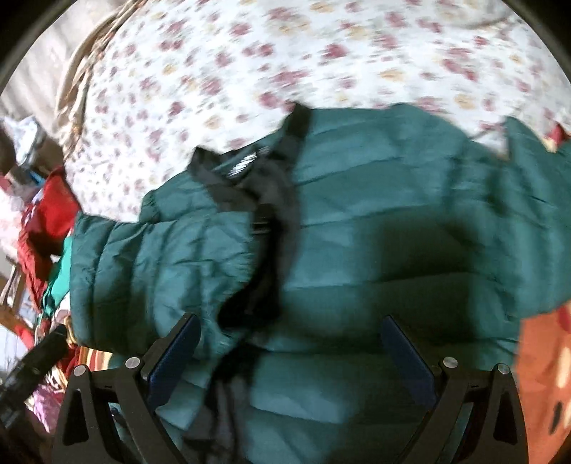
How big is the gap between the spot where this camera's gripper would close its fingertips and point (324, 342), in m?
0.039

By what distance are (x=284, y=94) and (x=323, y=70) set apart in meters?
0.062

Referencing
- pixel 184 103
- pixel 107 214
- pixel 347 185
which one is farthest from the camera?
pixel 107 214

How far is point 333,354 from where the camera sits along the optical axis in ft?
0.444

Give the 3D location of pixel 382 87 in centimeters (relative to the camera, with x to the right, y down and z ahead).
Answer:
(11.5, -20.0, 19.3)

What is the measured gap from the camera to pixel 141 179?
0.361 meters

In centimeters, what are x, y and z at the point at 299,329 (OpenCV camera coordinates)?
(0.9, 5.6, 15.4)

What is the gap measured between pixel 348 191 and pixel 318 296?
3.61 inches

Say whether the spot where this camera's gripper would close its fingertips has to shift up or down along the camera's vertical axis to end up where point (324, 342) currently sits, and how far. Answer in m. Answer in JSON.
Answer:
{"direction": "down", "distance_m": 0.026}

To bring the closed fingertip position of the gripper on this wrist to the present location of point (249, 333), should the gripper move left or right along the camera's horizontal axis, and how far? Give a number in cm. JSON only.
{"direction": "left", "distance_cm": 3.0}

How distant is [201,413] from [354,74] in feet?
1.260

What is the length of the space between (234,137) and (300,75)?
126 millimetres

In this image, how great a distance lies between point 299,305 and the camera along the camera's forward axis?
163mm

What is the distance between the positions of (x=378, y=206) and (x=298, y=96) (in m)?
0.182

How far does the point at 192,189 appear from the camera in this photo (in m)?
0.258

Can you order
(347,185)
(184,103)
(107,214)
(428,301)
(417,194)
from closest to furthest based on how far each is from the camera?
(428,301), (417,194), (347,185), (184,103), (107,214)

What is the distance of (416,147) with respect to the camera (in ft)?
0.499

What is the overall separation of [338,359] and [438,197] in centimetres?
13.8

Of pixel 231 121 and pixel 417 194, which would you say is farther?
pixel 231 121

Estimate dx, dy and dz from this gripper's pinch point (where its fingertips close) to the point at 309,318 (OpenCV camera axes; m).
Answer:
(0.015, 0.012, 0.026)

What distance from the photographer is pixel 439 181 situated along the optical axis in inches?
5.32

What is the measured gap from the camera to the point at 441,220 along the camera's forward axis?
128 mm

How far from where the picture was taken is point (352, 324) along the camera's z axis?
0.141 meters

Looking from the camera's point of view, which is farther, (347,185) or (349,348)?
(347,185)

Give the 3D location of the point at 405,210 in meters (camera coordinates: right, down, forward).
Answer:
(0.089, -0.032, 0.147)

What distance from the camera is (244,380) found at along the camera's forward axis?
0.457 feet

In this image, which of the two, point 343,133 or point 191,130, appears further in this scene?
point 191,130
